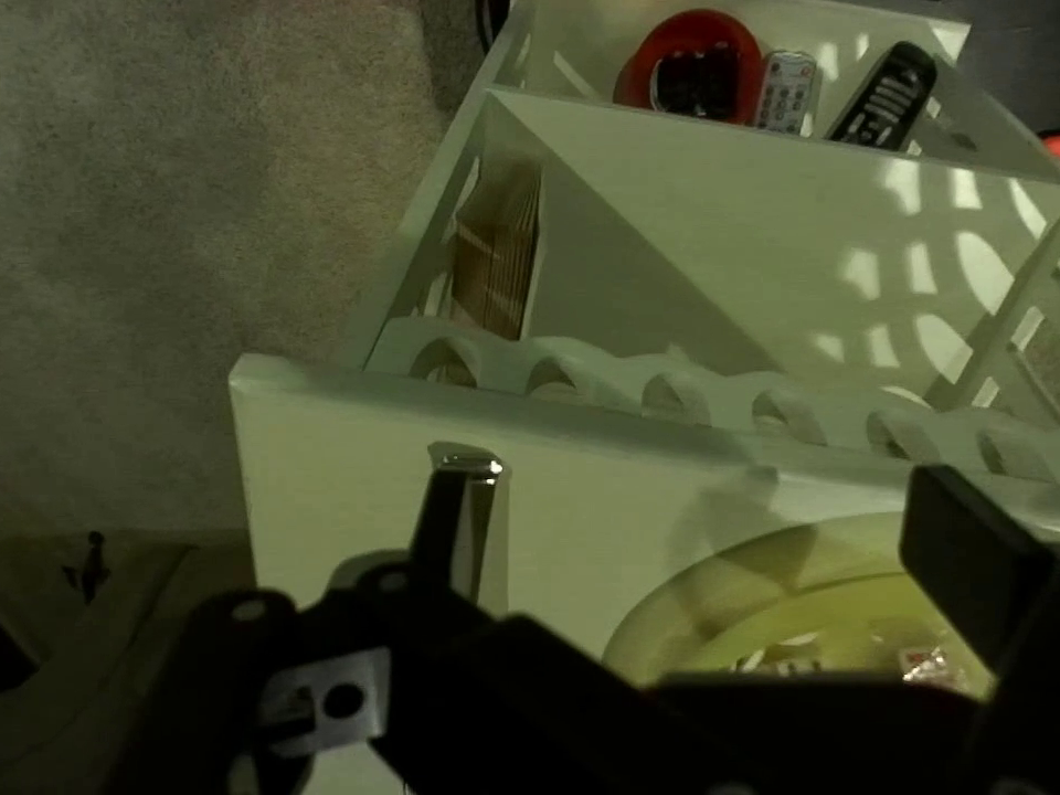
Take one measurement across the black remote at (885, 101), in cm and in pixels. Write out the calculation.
True span ≈ 5.6 cm
Edges: (864, 86), (913, 121)
Span in pixels = sqrt((913 - 864)^2 + (121 - 86)^2) = 60 px
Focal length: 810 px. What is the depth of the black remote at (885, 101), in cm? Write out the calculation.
Depth = focal length * true span / span in pixels = 810 * 5.6 / 60 = 75.6 cm
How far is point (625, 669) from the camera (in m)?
0.29
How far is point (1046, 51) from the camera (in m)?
0.81
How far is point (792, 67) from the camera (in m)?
0.75
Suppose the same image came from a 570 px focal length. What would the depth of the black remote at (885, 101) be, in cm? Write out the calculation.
Depth = focal length * true span / span in pixels = 570 * 5.6 / 60 = 53.2 cm
